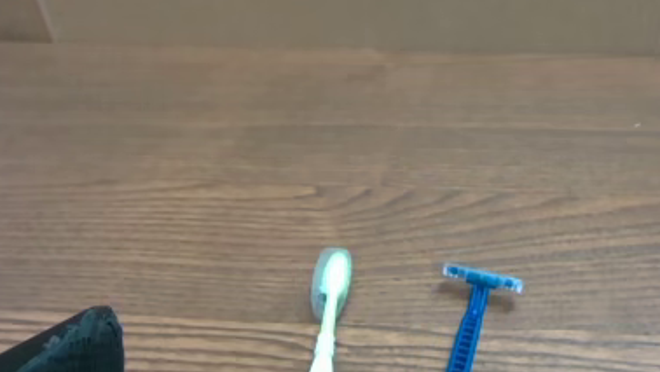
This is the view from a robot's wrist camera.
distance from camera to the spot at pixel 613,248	33.7 cm
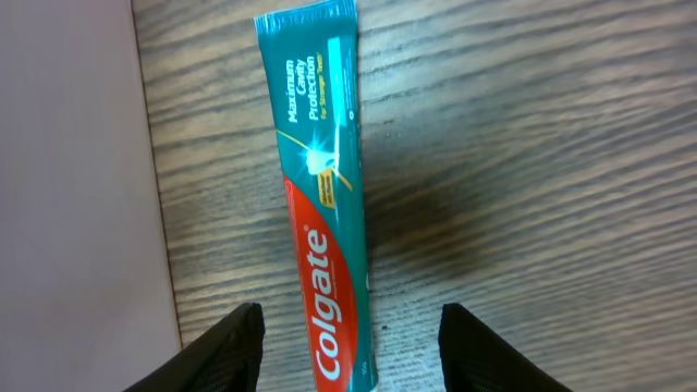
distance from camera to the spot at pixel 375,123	12.1 cm
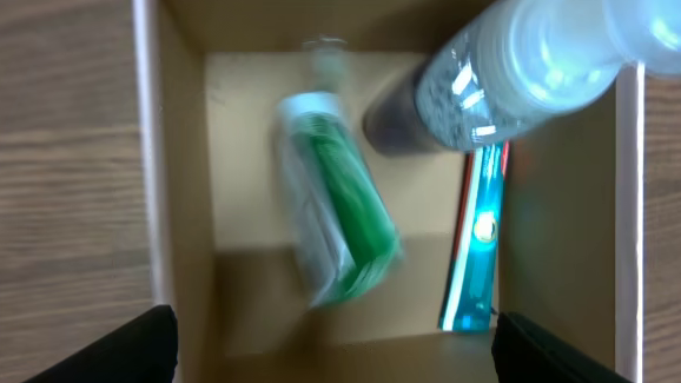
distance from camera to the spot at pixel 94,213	21.6 cm
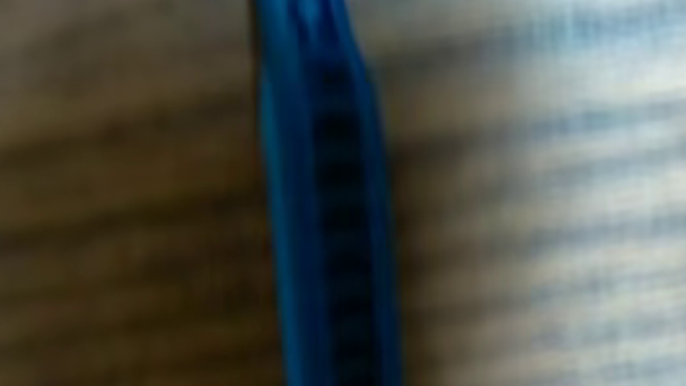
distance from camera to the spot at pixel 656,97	8.8 cm
